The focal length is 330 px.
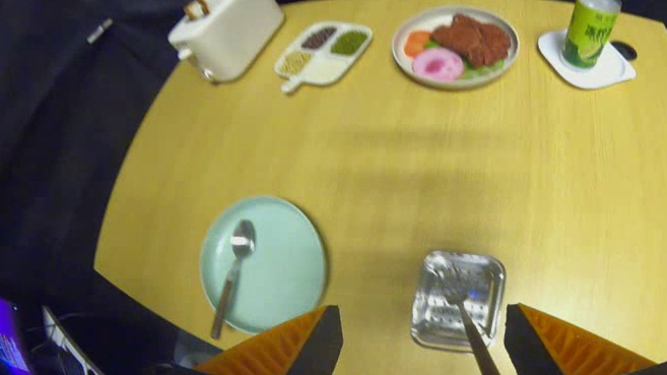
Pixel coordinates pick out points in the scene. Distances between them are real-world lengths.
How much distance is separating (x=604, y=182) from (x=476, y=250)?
19.6 cm

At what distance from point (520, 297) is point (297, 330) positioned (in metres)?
0.292

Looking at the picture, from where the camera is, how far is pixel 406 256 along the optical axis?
378 mm

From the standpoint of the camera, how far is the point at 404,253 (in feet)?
1.247

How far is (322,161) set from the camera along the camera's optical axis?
47.4 cm

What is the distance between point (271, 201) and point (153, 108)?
0.526 metres

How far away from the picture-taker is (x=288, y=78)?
22.34 inches

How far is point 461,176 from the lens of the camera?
1.282ft

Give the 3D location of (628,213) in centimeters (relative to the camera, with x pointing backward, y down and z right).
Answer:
(-28.4, 3.9, 35.0)

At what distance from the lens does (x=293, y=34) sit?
2.097ft

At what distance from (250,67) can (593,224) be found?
0.675 meters

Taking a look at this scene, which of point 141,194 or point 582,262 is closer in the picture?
point 582,262

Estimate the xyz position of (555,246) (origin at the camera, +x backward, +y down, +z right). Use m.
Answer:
(-0.311, 0.080, 0.248)

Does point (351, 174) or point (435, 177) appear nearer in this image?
point (435, 177)

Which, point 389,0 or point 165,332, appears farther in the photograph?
point 165,332

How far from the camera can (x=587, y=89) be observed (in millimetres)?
364

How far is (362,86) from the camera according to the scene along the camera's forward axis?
1.659ft
